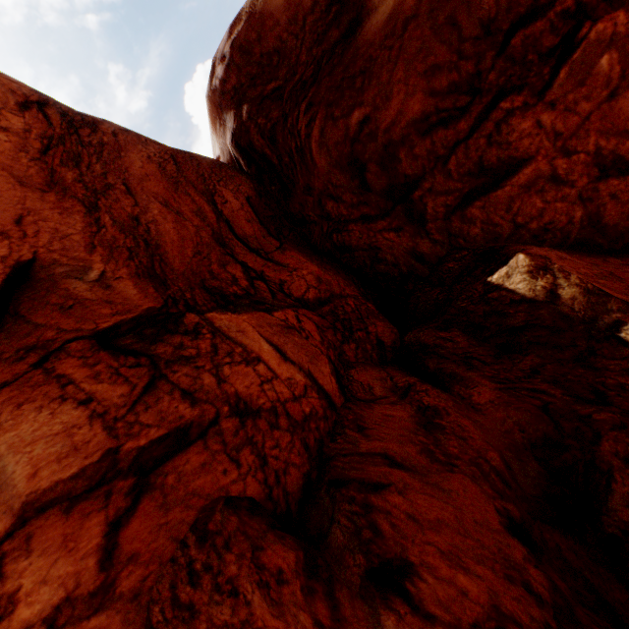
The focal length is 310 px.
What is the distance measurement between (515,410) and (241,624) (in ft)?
15.5

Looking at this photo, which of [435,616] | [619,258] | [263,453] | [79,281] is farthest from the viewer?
[619,258]

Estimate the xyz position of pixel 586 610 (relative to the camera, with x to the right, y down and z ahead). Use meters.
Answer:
(2.74, 2.99, 3.17)

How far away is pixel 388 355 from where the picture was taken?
8453mm

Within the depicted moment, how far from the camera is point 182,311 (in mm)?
5594

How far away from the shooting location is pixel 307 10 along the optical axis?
9.16m

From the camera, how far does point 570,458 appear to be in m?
4.41

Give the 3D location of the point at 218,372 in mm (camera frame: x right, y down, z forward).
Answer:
(-1482, 904, 4863)

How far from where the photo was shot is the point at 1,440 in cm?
354

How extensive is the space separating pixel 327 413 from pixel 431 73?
7843mm

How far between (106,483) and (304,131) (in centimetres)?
985

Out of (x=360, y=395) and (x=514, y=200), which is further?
(x=514, y=200)

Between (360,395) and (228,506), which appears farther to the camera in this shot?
(360,395)

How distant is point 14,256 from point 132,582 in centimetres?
529

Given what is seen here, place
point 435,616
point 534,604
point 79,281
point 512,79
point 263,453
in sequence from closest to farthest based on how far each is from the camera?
point 435,616 → point 534,604 → point 263,453 → point 79,281 → point 512,79

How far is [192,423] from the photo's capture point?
4.14m

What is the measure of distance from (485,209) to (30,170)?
1016 cm

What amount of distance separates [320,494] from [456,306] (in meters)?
5.66

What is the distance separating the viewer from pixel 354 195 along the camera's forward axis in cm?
951

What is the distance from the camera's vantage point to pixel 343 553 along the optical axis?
3.15 metres

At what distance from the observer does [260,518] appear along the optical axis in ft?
11.5

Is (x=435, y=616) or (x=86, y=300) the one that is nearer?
(x=435, y=616)

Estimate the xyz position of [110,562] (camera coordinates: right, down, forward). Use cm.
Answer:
(-196, 238, 302)
